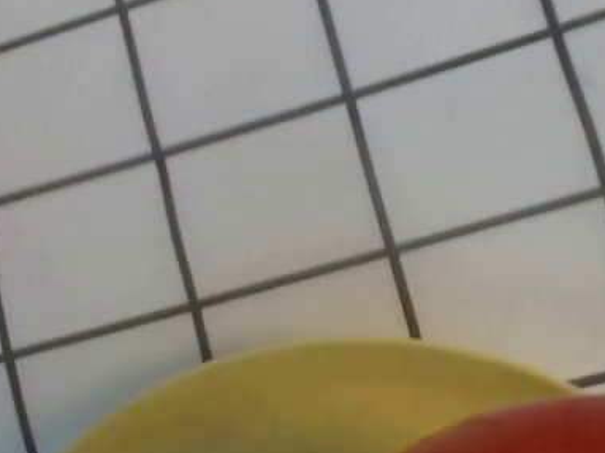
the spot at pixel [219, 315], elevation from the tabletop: 0.00 meters
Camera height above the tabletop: 0.21 meters
